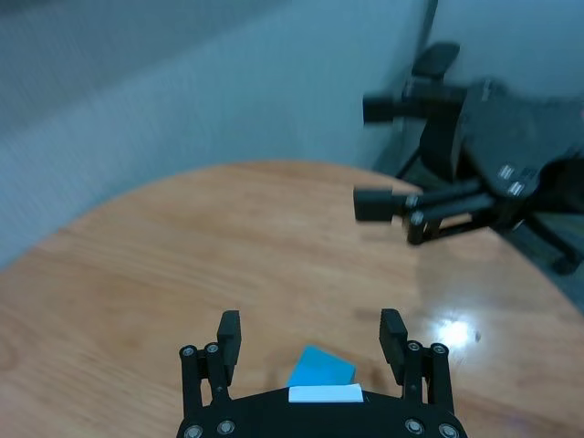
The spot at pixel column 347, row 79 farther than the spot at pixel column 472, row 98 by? about 66.4 cm
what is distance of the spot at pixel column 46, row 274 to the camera about 37.8 cm
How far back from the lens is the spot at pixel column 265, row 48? about 59.6 cm
